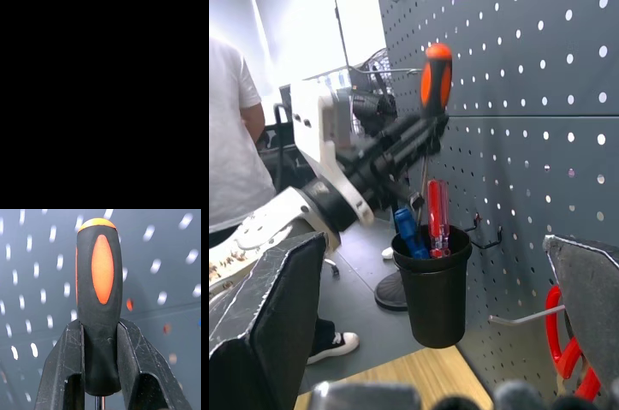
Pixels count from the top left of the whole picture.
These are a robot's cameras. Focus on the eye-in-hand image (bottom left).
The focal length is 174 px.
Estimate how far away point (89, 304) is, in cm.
8.1
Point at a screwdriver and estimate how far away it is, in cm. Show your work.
Pixel: (98, 301)
Edges: (99, 218), (99, 395)
Span in pixels = 395 - 218 = 177 px
True span ~ 8.6 cm
Depth = focal length * true span / span in pixels = 174 * 8.6 / 177 = 8.5 cm
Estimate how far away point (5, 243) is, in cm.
15.6
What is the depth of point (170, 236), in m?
0.129
